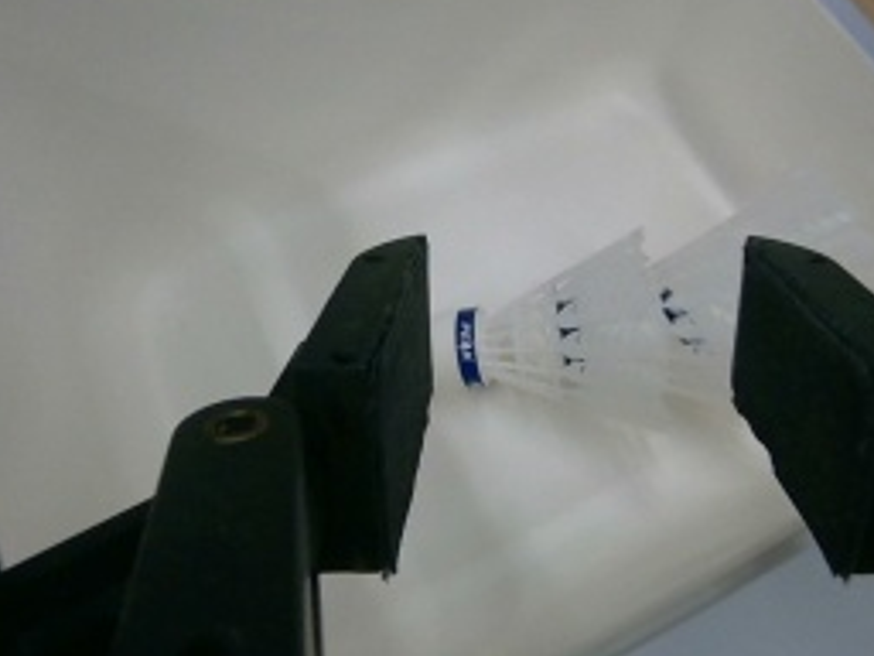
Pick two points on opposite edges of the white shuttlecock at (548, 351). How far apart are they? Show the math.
True size ≈ 6.8 cm
Endpoints: (461, 375), (662, 321)
Size in pixels = √((662 − 461)² + (375 − 321)²) = 208 px
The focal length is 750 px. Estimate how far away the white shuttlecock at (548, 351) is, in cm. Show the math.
Distance from the camera = focal length × true size / size in pixels = 750 × 6.8 / 208 = 24.5 cm
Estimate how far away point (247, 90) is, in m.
0.229
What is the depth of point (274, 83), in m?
0.233
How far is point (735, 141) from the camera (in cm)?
28.8
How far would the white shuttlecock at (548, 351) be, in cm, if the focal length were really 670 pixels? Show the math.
Distance from the camera = focal length × true size / size in pixels = 670 × 6.8 / 208 = 21.9 cm
